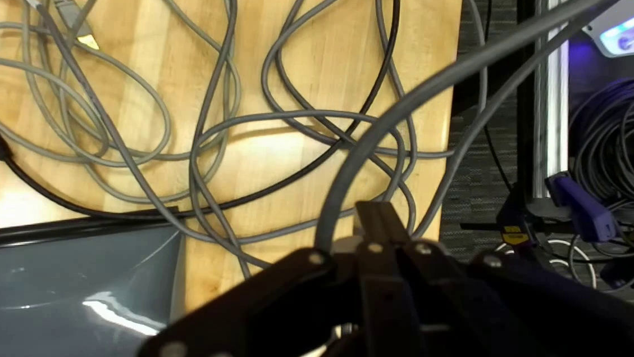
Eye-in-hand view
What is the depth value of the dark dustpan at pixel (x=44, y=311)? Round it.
31 centimeters
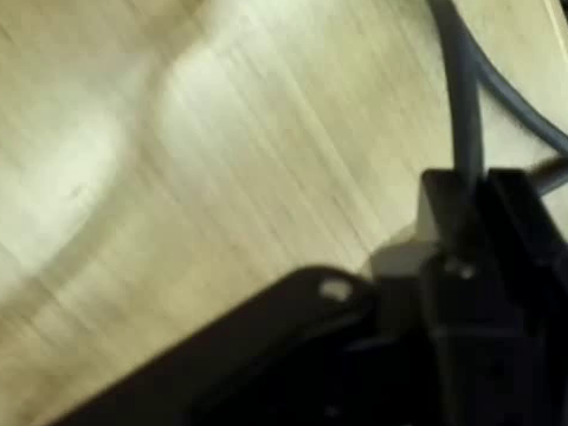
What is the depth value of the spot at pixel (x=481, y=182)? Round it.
16 centimeters
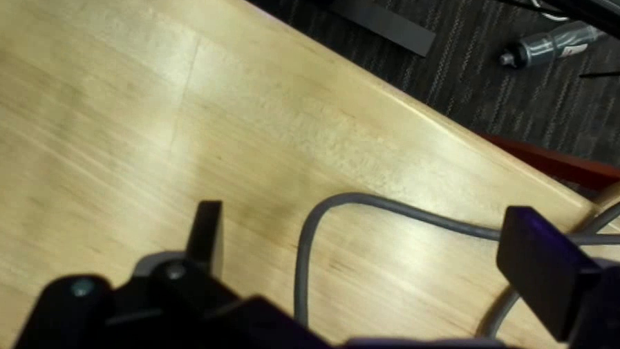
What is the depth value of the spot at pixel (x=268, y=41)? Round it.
25 centimeters
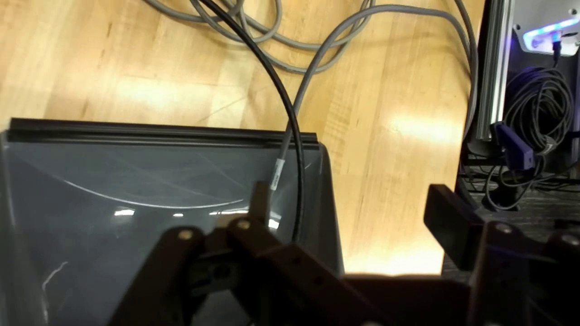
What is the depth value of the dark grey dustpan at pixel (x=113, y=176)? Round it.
24 centimeters
